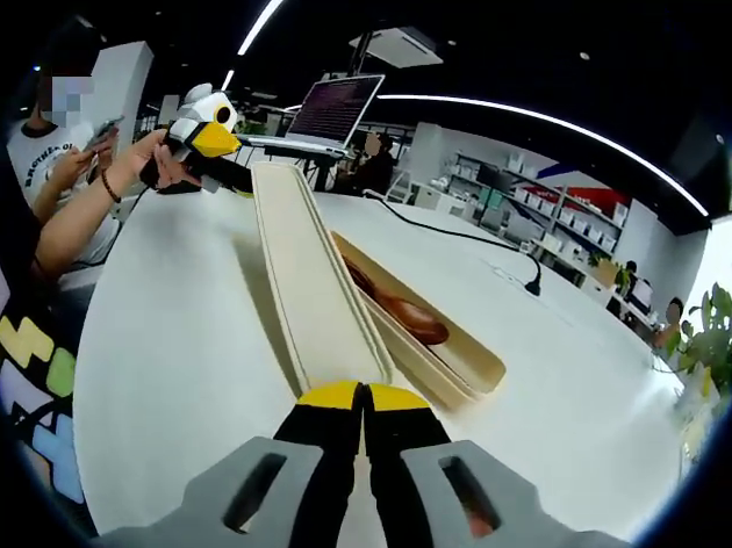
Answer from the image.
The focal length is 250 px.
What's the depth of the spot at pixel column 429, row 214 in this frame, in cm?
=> approx. 84.3cm
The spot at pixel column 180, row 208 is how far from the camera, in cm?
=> approx. 27.9cm
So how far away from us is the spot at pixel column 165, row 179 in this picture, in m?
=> approx. 0.192m
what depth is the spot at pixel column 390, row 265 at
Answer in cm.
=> approx. 31.1cm
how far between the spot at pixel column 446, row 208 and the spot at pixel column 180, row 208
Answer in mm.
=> approx. 3509mm
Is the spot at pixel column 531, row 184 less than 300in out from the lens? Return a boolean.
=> true
